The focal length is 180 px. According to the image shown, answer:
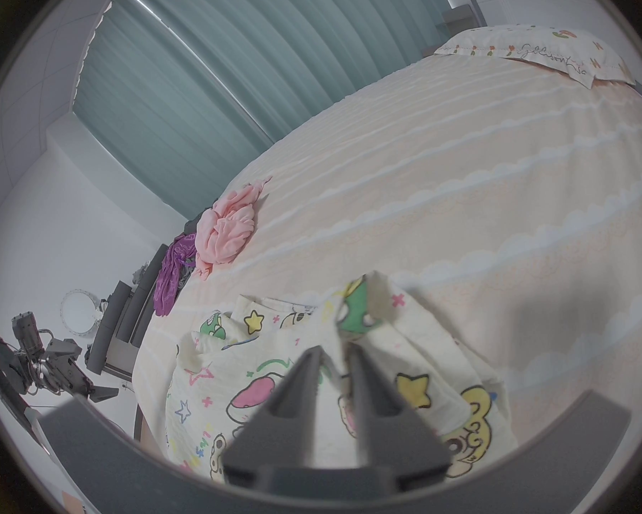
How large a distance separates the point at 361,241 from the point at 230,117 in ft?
5.576

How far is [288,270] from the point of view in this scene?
0.221 m

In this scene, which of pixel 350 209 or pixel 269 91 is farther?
pixel 269 91

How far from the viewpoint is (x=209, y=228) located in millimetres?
351

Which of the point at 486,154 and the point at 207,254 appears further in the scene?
the point at 207,254

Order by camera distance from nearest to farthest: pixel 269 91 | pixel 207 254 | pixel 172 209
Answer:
pixel 207 254 → pixel 269 91 → pixel 172 209

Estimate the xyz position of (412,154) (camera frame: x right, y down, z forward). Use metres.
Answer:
(0.116, -0.131, 0.201)

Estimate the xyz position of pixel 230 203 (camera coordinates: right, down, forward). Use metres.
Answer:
(-0.207, -0.121, 0.389)

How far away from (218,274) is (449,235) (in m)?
0.403

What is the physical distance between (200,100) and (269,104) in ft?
2.011

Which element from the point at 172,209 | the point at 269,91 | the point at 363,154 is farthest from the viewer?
the point at 172,209

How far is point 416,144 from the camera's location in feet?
0.682

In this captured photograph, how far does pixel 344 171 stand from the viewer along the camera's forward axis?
0.278 metres

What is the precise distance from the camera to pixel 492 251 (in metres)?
0.096

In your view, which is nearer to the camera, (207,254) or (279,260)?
(279,260)

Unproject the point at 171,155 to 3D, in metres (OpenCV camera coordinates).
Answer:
(-1.530, -1.011, 1.411)

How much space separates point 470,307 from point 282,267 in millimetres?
199

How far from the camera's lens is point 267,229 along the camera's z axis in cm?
32.6

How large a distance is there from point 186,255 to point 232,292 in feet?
1.331

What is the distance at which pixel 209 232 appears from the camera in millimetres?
345

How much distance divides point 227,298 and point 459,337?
1.001 feet

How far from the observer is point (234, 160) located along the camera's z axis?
4.971 feet

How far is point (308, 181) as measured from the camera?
13.49 inches
